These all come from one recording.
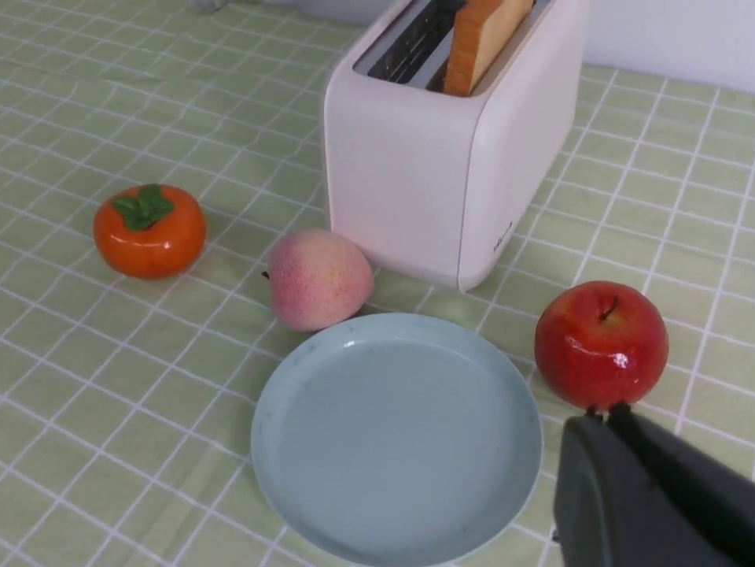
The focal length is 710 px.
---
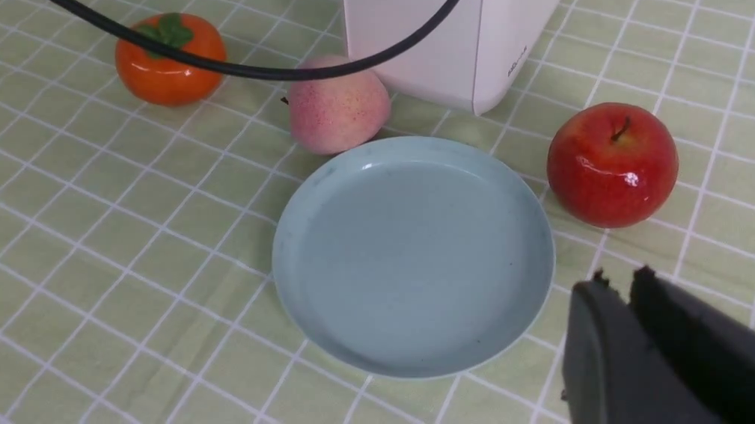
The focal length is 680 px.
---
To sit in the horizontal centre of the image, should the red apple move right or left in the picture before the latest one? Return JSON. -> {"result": "left"}
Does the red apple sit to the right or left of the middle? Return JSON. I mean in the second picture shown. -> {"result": "right"}
